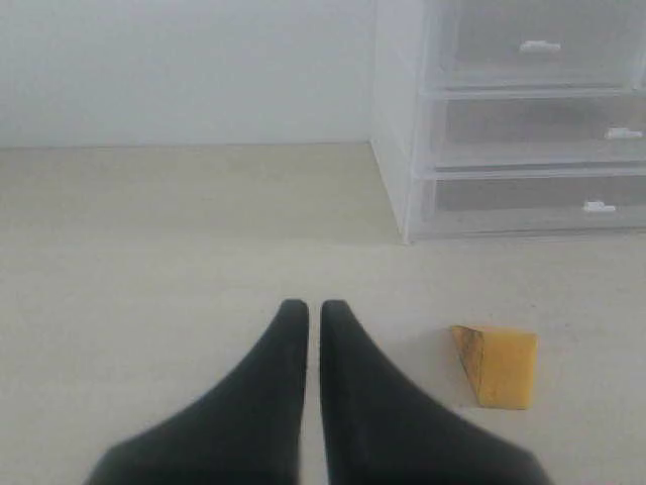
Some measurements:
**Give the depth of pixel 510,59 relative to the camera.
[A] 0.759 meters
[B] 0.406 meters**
B

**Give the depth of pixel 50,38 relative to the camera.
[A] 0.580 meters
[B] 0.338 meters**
A

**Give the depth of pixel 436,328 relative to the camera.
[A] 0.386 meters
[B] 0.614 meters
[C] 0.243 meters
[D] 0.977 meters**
A

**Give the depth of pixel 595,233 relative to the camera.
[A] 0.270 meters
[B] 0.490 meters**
B

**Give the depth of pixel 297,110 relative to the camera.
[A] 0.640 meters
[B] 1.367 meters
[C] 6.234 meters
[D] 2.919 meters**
A

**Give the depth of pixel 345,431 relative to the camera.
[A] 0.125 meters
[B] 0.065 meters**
B

